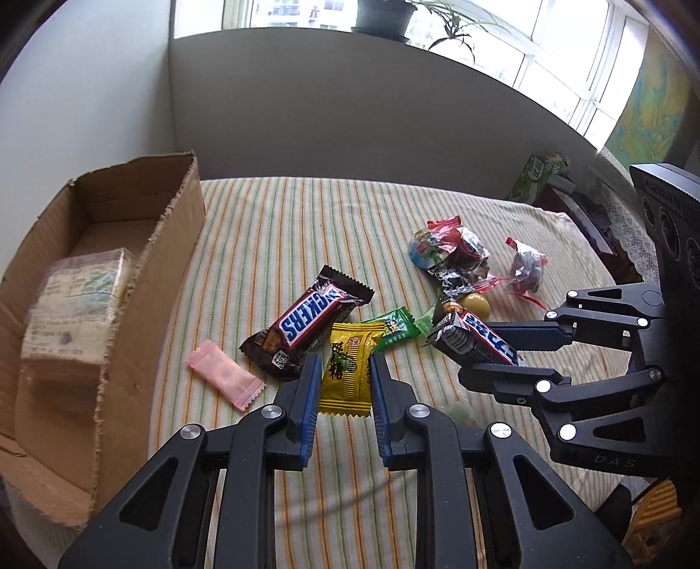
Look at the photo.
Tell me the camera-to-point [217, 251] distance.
196 millimetres

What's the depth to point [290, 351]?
146 millimetres

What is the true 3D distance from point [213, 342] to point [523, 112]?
952 millimetres

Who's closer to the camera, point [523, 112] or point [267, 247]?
point [267, 247]

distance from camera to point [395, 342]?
175 millimetres

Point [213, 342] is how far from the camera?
153 millimetres

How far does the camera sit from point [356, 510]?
107 millimetres

